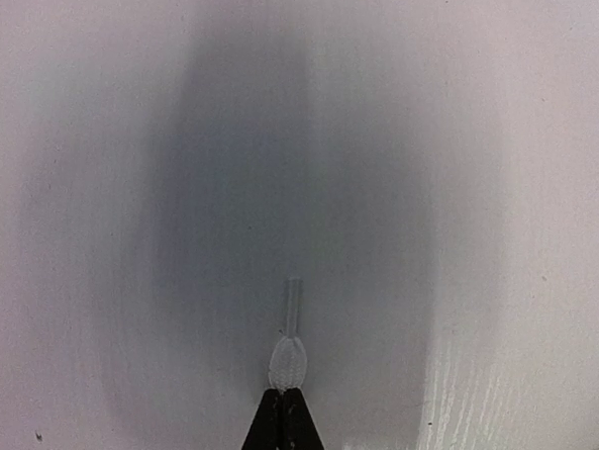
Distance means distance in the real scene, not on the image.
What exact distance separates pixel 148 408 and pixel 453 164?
12.3cm

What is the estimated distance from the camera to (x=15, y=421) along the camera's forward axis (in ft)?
0.302

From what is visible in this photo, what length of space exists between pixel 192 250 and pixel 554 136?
5.03 inches

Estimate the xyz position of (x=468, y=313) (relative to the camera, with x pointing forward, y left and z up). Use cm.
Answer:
(9.5, -5.2, -2.7)

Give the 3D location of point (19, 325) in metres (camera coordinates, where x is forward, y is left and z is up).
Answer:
(0.094, 0.103, -0.037)

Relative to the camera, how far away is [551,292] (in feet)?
0.313

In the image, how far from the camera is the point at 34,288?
0.309 feet

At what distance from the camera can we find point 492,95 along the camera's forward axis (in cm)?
9.7

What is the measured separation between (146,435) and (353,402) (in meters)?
0.069

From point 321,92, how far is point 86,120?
7.8 cm

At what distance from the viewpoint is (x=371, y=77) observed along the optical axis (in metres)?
0.097

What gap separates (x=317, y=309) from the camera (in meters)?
0.095

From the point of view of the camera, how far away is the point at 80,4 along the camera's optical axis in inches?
3.87

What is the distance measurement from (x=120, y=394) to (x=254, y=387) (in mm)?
46

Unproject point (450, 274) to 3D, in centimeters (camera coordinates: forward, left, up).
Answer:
(9.5, -4.5, -1.5)

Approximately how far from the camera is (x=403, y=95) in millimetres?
97

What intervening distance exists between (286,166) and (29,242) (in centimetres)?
9.3

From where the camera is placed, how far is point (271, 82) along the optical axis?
0.097 meters
